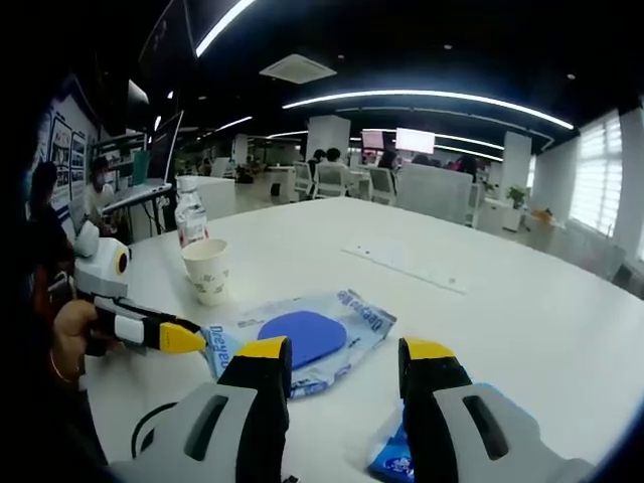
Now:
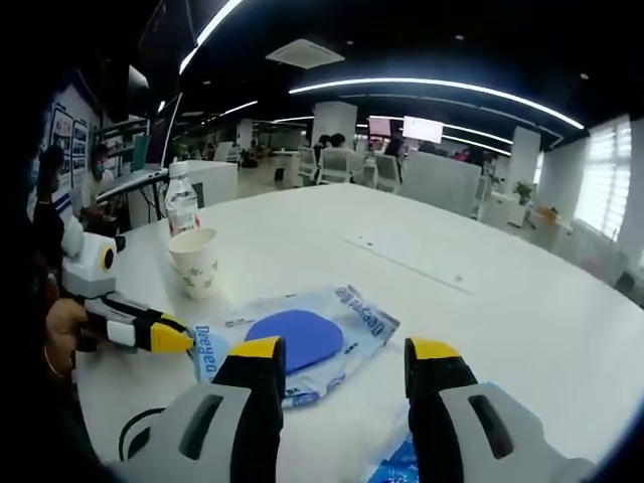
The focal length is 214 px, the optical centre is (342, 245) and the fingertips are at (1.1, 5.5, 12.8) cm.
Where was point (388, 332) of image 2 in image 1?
[386, 327]
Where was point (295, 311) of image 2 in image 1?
[302, 312]
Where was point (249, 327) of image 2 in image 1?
[260, 327]
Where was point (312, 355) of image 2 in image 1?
[319, 350]
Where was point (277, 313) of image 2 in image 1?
[285, 314]
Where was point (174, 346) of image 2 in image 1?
[185, 345]
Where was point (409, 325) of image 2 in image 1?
[404, 322]
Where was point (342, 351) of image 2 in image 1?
[346, 346]
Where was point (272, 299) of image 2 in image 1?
[280, 302]
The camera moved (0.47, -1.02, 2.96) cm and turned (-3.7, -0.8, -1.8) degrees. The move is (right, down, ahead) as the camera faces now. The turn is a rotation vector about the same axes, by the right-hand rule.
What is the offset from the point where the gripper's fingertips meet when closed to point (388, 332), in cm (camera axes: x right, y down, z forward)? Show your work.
Same point in image 1: (386, 327)
Lens distortion: small
Without the rotation = (386, 327) rotated by (3.7, 0.8, 1.8) degrees = (386, 313)
Shift in y = 313 - 332 = -19 px
Pixels from centre = 313 - 245 = 68 px
Depth = (focal length · move down - pixels from centre · move ahead) / shift = (214 · (-1.02) - 68 · 2.96) / (-19) = (-218.28 - 201.28) / (-19) = -419.56 / (-19) = 22.1 cm
Right of the camera ≈ 5.1 cm
Down from the camera ≈ 9.6 cm
From the fingertips = (right, down, depth) - fingertips = (5.1, 9.6, 22.1) - (1.1, 5.5, 12.8) = (4.0, 4.1, 9.3) cm
Would closing now pinch that exact spot? no
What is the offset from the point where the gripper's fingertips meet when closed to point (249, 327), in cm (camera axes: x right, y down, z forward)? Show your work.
Same point in image 1: (260, 327)
Lens distortion: too large to triangulate
Depth ≈ 20.6 cm
Right of the camera ≈ -10.2 cm
Down from the camera ≈ 9.0 cm
From the fingertips = (right, down, depth) - fingertips = (-10.2, 9.0, 20.6) - (1.1, 5.5, 12.8) = (-11.3, 3.5, 7.8) cm
Would closing now pinch that exact spot? no
